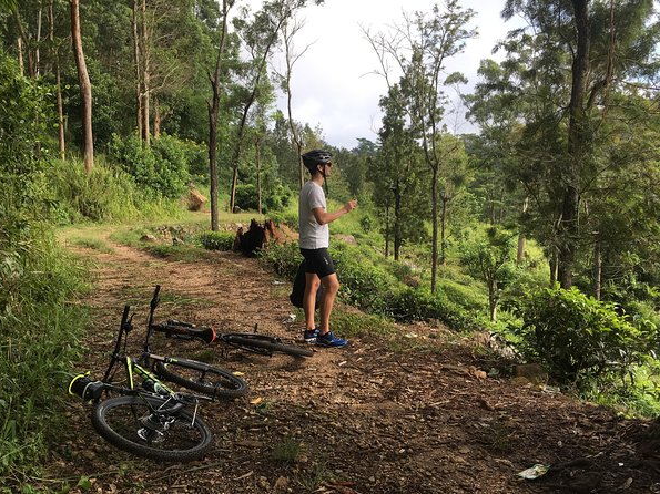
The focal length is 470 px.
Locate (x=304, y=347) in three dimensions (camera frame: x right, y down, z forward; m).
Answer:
(-0.26, 1.01, 4.68)

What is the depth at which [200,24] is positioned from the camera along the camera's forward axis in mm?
27496

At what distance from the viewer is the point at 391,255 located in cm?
2930

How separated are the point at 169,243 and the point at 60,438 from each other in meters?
11.0

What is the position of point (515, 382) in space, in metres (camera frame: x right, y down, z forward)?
(1.60, 1.18, 4.07)

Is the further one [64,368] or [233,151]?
[233,151]

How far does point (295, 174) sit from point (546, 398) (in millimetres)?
47000

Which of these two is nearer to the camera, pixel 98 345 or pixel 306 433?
pixel 306 433

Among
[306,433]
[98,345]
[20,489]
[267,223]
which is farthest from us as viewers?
[267,223]

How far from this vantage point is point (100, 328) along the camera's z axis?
478 cm

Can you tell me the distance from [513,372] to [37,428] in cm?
375

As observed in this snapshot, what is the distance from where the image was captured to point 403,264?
23356 millimetres

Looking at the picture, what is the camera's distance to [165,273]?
322 inches

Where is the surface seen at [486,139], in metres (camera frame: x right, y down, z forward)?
(5.33, -3.69, 16.04)

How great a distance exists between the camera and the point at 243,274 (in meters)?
8.28

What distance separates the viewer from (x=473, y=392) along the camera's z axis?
3.80m

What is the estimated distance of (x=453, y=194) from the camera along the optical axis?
93.3 feet

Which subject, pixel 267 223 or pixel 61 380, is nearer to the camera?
pixel 61 380

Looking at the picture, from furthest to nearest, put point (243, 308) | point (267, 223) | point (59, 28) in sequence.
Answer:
point (59, 28) → point (267, 223) → point (243, 308)

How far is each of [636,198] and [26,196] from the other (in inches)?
530

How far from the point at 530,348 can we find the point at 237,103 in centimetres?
2630

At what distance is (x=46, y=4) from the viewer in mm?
18192

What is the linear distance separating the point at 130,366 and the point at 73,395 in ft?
2.14
